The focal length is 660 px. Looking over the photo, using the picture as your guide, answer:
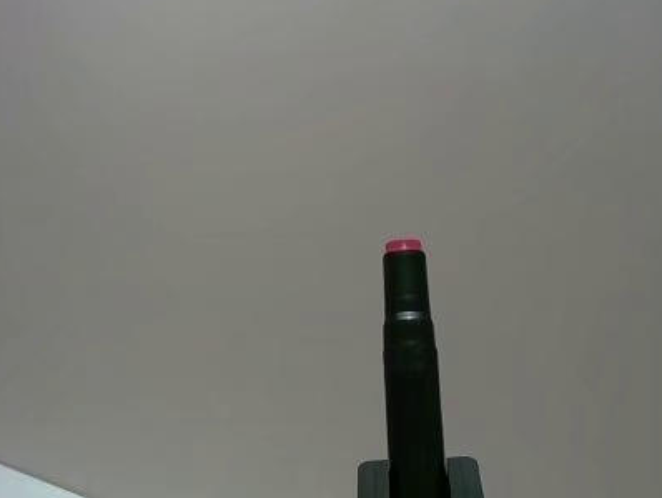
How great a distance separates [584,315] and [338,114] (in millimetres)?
220

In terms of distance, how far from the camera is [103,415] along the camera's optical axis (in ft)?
2.040

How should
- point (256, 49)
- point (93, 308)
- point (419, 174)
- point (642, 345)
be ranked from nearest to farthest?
point (642, 345) < point (419, 174) < point (256, 49) < point (93, 308)

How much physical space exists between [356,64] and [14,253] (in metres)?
0.415

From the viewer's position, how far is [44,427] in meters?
0.671

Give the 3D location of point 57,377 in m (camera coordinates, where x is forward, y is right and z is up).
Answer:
(0.655, -0.262, -0.124)

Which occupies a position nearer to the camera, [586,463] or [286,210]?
[586,463]

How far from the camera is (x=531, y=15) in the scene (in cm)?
39.7

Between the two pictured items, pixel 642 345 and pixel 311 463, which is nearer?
pixel 642 345

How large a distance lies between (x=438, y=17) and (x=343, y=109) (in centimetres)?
9.0

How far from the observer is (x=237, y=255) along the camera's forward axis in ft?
1.739

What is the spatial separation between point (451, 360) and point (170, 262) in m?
0.261

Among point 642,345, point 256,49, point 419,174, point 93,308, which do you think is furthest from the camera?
point 93,308

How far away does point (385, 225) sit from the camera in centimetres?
45.8

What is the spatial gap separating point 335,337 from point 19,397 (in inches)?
15.27

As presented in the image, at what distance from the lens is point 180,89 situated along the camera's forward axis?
55.1 cm

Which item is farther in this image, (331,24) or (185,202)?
(185,202)

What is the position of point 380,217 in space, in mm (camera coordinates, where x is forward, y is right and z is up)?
(459, 35, 22)

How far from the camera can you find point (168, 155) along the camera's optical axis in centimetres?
56.3

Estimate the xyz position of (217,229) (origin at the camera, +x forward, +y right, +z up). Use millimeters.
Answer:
(540, -90, 15)

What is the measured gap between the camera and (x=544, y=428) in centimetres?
40.0

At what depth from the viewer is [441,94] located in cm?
43.0

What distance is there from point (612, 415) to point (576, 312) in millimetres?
66
